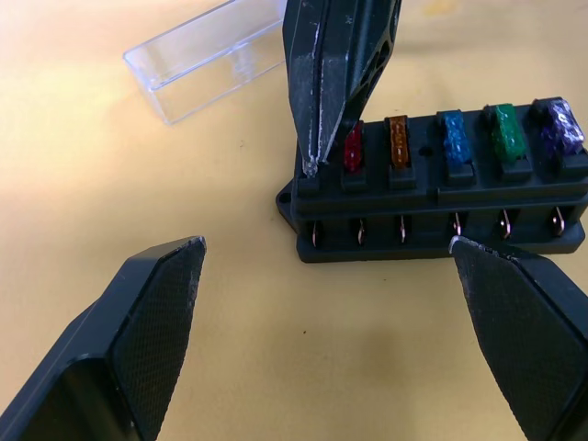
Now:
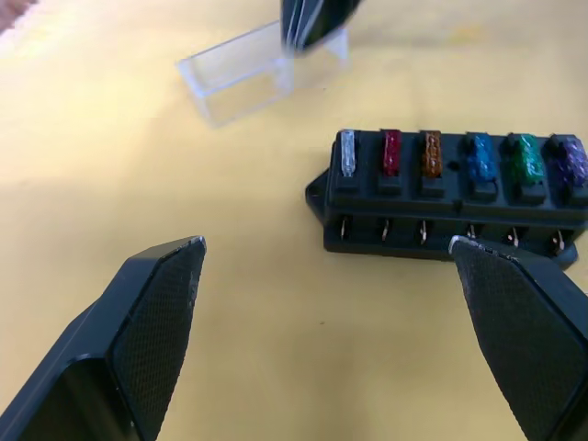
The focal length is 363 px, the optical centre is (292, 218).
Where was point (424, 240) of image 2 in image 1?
[403, 237]
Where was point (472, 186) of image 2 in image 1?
[446, 172]
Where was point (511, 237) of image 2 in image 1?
[503, 223]
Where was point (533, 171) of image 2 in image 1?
[513, 145]
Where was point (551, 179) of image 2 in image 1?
[537, 151]
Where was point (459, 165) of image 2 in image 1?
[433, 150]
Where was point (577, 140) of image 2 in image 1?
[564, 102]
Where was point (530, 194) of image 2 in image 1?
[514, 171]
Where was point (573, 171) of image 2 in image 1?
[561, 138]
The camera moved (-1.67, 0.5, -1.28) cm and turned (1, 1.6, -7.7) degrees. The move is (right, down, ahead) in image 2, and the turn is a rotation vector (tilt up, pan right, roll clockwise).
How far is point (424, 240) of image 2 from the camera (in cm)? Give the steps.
Same point in image 1: (403, 237)
Lens distortion: small
Corrected for the turn = (403, 237) rotated by (-1, -1.6, 7.7) degrees = (388, 257)
Disparity in x = 388 − 424 = -36 px
Pixels from centre = 388 − 292 = 96 px
Depth = (focal length × move right − pixels from centre × move ahead) / disparity = (363 × (-1.67) − 96 × (-1.28)) / (-36) = (-606.21 − (-122.88)) / (-36) = -483.33 / (-36) = 13.4 cm
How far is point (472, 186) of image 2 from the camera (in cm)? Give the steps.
Same point in image 1: (446, 172)
Lens distortion: small
Corrected for the turn = (446, 172) rotated by (-1, -1.6, 7.7) degrees = (438, 199)
Disparity in x = 438 − 472 = -34 px
Pixels from centre = 438 − 292 = 146 px
Depth = (focal length × move right − pixels from centre × move ahead) / disparity = (363 × (-1.67) − 146 × (-1.28)) / (-34) = (-606.21 − (-186.88)) / (-34) = -419.33 / (-34) = 12.3 cm
